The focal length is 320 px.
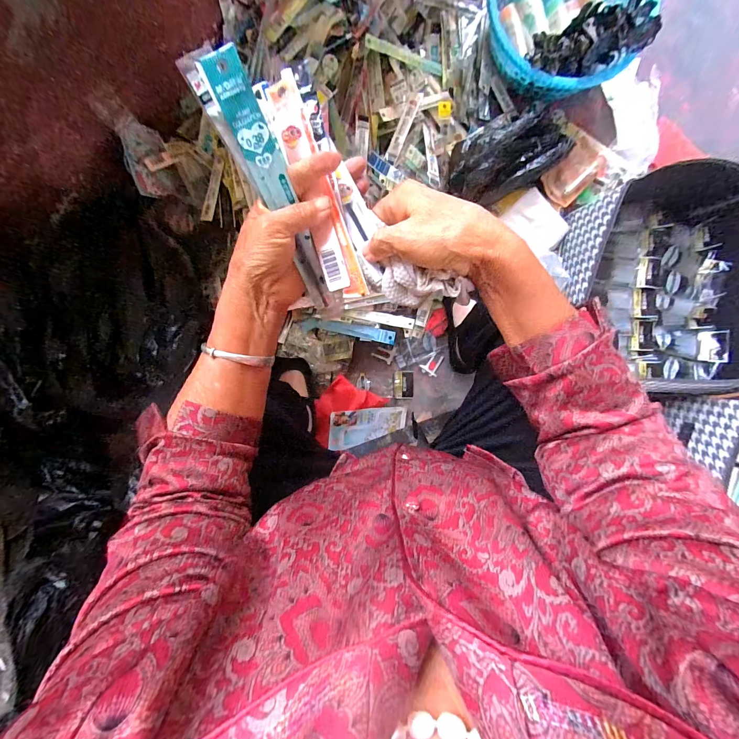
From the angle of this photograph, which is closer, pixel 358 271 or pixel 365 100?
pixel 358 271

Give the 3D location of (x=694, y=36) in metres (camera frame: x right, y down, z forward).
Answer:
(0.732, -0.750, 0.718)

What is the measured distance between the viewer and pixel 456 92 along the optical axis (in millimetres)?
697

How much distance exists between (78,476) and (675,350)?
1248 millimetres

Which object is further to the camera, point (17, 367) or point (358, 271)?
point (17, 367)

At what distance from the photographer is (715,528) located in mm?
166

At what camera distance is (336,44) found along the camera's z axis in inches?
25.69

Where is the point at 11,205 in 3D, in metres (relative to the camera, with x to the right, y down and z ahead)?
(-0.672, -0.307, 0.599)

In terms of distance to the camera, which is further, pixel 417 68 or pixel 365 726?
pixel 417 68

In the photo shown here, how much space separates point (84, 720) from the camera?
0.109 meters

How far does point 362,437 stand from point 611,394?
21.27 inches

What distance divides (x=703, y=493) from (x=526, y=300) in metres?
0.157

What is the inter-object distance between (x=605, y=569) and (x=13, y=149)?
3.209ft

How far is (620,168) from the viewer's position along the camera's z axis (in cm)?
72.0

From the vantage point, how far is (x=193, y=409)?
260 millimetres

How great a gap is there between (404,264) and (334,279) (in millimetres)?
63

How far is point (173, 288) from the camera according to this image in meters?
0.602

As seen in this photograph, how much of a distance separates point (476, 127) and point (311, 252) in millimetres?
692

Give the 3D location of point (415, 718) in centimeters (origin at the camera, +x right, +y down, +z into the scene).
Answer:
(1.7, 13.0, 11.9)

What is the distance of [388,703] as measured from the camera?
0.363ft

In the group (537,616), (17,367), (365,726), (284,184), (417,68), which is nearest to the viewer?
(365,726)

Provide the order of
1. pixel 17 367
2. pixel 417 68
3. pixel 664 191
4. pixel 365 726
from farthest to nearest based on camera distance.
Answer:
pixel 417 68 → pixel 664 191 → pixel 17 367 → pixel 365 726

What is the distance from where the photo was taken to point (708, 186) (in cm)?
61.6
